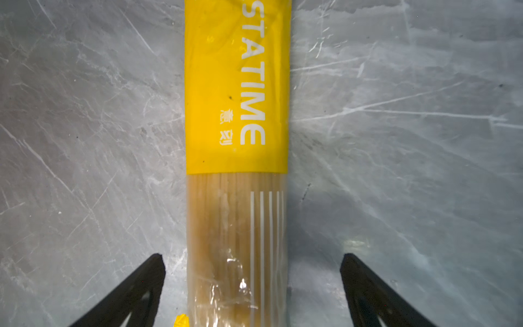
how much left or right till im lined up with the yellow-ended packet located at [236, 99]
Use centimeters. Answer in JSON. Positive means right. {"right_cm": -1.0}
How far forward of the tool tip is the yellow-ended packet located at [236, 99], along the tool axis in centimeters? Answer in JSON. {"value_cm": 5.8}
